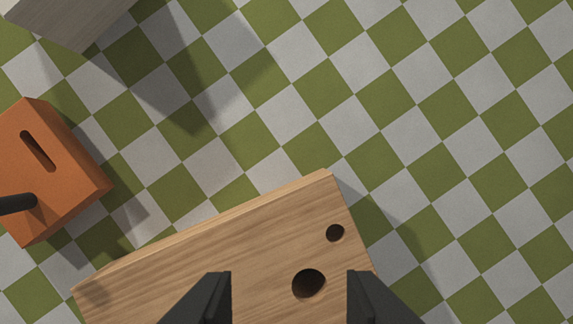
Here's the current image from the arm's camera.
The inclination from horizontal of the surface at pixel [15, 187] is 0°.
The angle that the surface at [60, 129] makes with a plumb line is 0°.
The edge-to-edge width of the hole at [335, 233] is 0.010m.
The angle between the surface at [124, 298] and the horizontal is 0°.
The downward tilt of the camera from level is 88°.
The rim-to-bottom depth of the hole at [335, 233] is 0.015m.
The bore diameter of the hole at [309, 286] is 0.018m.
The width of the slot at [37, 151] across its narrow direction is 0.006m.
